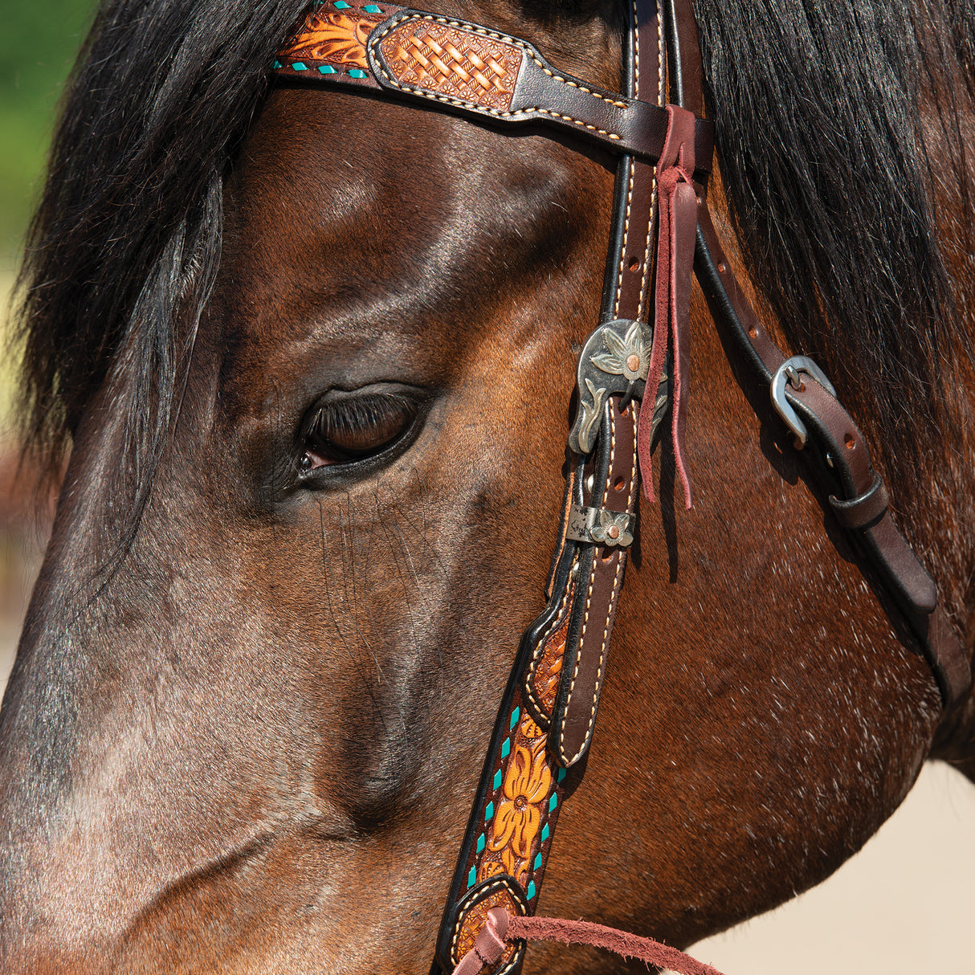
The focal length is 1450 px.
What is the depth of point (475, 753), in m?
0.542
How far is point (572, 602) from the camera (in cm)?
54.0
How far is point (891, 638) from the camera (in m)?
0.592
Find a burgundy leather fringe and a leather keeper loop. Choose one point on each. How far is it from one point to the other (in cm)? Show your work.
Burgundy leather fringe: pixel (672, 290), depth ≈ 54.4 cm
Leather keeper loop: pixel (862, 506), depth ≈ 57.0 cm
Offset in the image plane ≈ 11.3 cm
Depth offset = 57.0 - 54.4 = 2.6 cm
Straight-line distance = √(offset in the image plane² + depth offset²) = √(11.3² + 2.6²) = 11.6 cm
